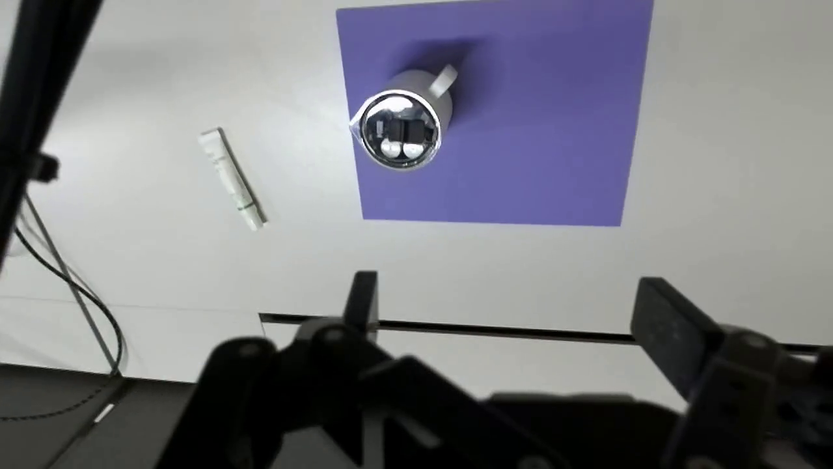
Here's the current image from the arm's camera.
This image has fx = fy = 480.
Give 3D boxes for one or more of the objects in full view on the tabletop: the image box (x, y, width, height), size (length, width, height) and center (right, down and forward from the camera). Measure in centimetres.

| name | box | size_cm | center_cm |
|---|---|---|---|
| white tube | [198, 128, 66, 103] | [14.5, 2.8, 1.6] | [-24.9, -7.2, 65.4] |

